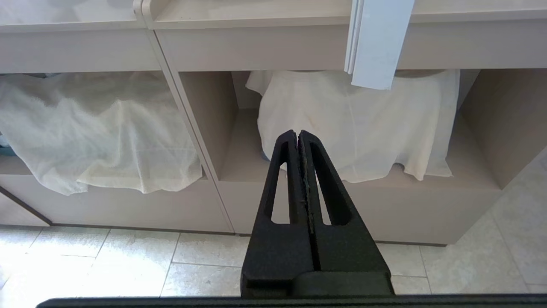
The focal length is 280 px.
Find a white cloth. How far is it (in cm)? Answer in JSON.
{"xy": [380, 127], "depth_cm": 73.2}
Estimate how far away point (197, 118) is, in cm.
68.2
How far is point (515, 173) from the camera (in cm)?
73.6
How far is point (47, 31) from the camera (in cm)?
51.5
